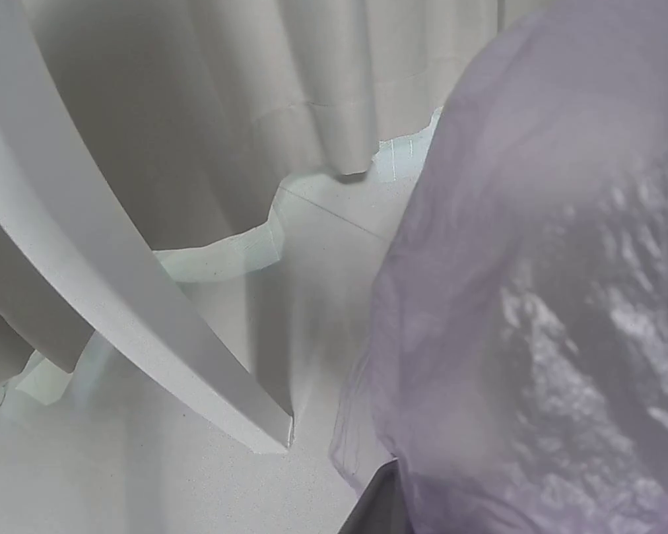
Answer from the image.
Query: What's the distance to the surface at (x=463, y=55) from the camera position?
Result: Approximately 45.8 centimetres.
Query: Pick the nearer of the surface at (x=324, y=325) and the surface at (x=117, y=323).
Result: The surface at (x=117, y=323).
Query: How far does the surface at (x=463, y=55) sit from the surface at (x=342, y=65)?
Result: Approximately 26.5 centimetres.
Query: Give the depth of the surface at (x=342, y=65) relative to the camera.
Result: Approximately 31.9 centimetres.
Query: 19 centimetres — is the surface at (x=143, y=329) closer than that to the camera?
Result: Yep.
